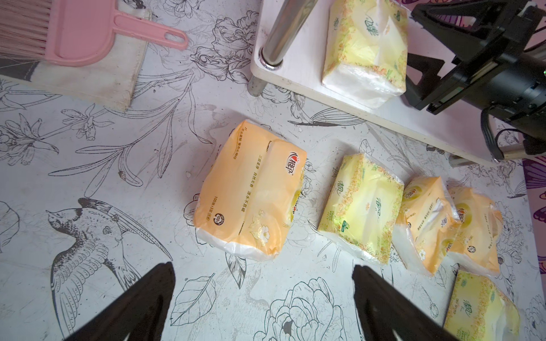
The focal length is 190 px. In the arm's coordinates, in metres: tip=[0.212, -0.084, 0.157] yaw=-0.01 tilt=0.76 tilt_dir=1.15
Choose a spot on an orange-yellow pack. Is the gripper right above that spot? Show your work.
Orange-yellow pack: pixel (425, 230)
Going straight down, the gripper lands at: (227, 244)
Gap right in the picture ≈ 0.313 m
Gap up in the picture ≈ 0.003 m
Picture right, in the arm's axes = (cos(yaw), sin(yaw)) = (cos(-0.01), sin(-0.01)) = (1.000, -0.010)
Picture up, in the arm's axes = (-sin(yaw), cos(yaw)) = (0.010, 1.000)
Move = gap right × picture right + gap up × picture up = 0.313 × (1.000, -0.010) + 0.003 × (0.010, 1.000) = (0.313, 0.000) m
Goal = tip + move = (0.212, -0.084) + (0.313, 0.000) = (0.525, -0.084) m
Distance to move = √(0.313² + 0.000²) = 0.313 m
Lined up (within 0.02 m)? 0.313 ≥ 0.02, so no
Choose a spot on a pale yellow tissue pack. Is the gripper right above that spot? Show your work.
Pale yellow tissue pack: pixel (251, 189)
Going straight down, the gripper lands at: (227, 244)
Gap right in the picture ≈ 0.023 m
Gap up in the picture ≈ 0.051 m
Picture right, in the arm's axes = (cos(yaw), sin(yaw)) = (cos(-0.01), sin(-0.01)) = (1.000, -0.010)
Picture up, in the arm's axes = (-sin(yaw), cos(yaw)) = (0.010, 1.000)
Move = gap right × picture right + gap up × picture up = 0.023 × (1.000, -0.010) + 0.051 × (0.010, 1.000) = (0.024, 0.051) m
Goal = tip + move = (0.212, -0.084) + (0.024, 0.051) = (0.236, -0.033) m
Distance to move = √(0.024² + 0.051²) = 0.056 m
Lined up (within 0.02 m)? 0.056 ≥ 0.02, so no
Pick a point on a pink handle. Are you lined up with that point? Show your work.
Pink handle: pixel (141, 29)
Going straight down, the gripper lands at: (227, 244)
Gap right in the picture ≈ -0.108 m
Gap up in the picture ≈ 0.234 m
Picture right, in the arm's axes = (cos(yaw), sin(yaw)) = (cos(-0.01), sin(-0.01)) = (1.000, -0.010)
Picture up, in the arm's axes = (-sin(yaw), cos(yaw)) = (0.010, 1.000)
Move = gap right × picture right + gap up × picture up = -0.108 × (1.000, -0.010) + 0.234 × (0.010, 1.000) = (-0.106, 0.235) m
Goal = tip + move = (0.212, -0.084) + (-0.106, 0.235) = (0.106, 0.151) m
Distance to move = √((-0.106)² + 0.235²) = 0.258 m
Lined up (within 0.02 m)? 0.258 ≥ 0.02, so no
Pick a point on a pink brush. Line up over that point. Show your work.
Pink brush: pixel (63, 32)
Going straight down, the gripper lands at: (227, 244)
Gap right in the picture ≈ -0.176 m
Gap up in the picture ≈ 0.203 m
Picture right, in the arm's axes = (cos(yaw), sin(yaw)) = (cos(-0.01), sin(-0.01)) = (1.000, -0.010)
Picture up, in the arm's axes = (-sin(yaw), cos(yaw)) = (0.010, 1.000)
Move = gap right × picture right + gap up × picture up = -0.176 × (1.000, -0.010) + 0.203 × (0.010, 1.000) = (-0.174, 0.205) m
Goal = tip + move = (0.212, -0.084) + (-0.174, 0.205) = (0.038, 0.121) m
Distance to move = √((-0.174)² + 0.205²) = 0.269 m
Lined up already (within 0.02 m)? 0.269 ≥ 0.02, so no
